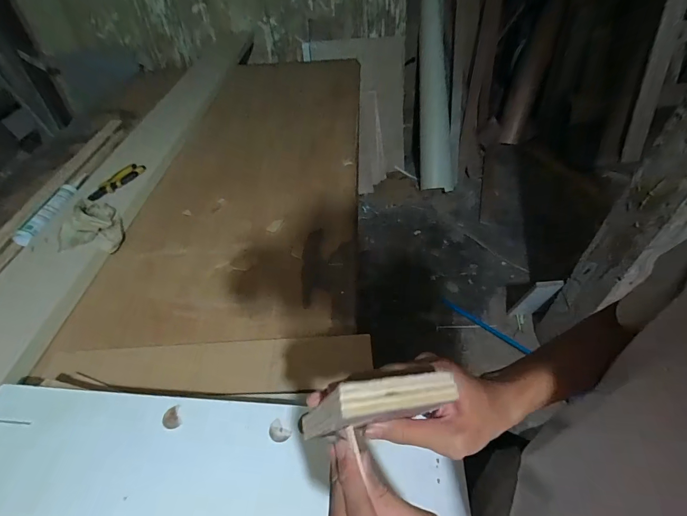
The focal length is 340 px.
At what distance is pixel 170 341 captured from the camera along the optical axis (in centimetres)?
72.3

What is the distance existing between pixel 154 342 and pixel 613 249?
1352 millimetres

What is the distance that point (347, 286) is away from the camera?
0.80 m

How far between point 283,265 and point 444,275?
1394mm

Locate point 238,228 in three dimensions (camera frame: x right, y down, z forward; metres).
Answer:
(-0.279, -0.077, 0.908)

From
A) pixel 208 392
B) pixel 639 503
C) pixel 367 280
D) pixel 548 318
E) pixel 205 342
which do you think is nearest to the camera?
pixel 639 503

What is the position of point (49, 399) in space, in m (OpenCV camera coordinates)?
(-0.482, 0.232, 0.565)

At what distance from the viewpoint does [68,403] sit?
0.56 m

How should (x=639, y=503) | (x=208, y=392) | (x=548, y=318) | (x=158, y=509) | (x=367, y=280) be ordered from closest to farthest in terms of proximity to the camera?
(x=639, y=503)
(x=158, y=509)
(x=208, y=392)
(x=548, y=318)
(x=367, y=280)

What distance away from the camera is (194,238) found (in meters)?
0.92

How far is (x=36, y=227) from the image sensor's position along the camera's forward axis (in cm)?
96.6

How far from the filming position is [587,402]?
324 mm

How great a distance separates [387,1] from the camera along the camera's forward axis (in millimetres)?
2374

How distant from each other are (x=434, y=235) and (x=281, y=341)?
1.76 metres

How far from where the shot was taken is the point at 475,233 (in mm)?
2309

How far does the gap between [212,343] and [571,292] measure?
1389mm

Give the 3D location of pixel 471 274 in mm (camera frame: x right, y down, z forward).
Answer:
(753, 95, 2029)

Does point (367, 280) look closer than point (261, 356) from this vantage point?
No

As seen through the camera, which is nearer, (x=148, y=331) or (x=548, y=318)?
(x=148, y=331)

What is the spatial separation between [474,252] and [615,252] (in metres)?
1.05

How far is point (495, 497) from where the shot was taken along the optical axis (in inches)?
17.71

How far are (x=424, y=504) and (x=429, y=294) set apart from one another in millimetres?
1546

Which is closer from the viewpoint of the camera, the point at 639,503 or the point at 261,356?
the point at 639,503
